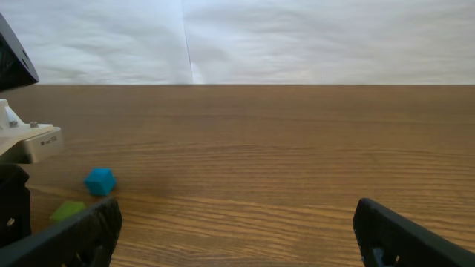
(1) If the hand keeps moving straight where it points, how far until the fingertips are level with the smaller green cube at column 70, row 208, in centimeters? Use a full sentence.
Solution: The axial distance from the jaws to the smaller green cube at column 70, row 208 is 13.6 cm.
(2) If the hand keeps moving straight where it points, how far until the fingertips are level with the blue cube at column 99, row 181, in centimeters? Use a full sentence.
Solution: The axial distance from the jaws to the blue cube at column 99, row 181 is 18.5 cm.
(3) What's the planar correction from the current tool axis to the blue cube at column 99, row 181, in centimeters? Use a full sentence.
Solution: To line the gripper up with the blue cube at column 99, row 181 in its own frame, it should move 19.1 cm left and 13.7 cm down.
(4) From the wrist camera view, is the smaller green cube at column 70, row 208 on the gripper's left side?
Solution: yep
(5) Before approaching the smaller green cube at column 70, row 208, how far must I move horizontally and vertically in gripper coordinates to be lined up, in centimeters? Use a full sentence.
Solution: The in-plane displacement from the gripper axis to the smaller green cube at column 70, row 208 amounts to 20.2 cm left and 13.8 cm down.
